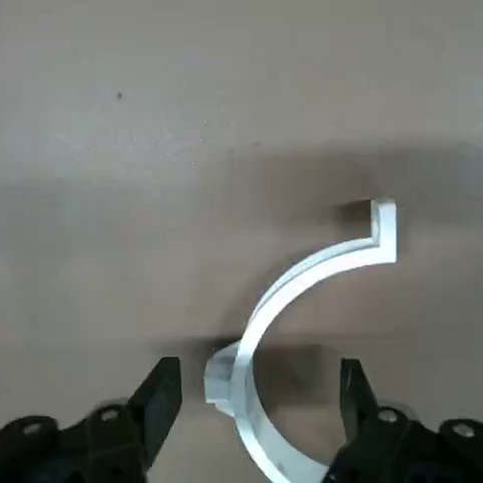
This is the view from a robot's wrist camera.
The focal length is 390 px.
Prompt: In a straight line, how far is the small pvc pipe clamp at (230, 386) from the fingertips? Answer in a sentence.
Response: The separation between the fingertips and the small pvc pipe clamp at (230, 386) measures 1.4 cm.

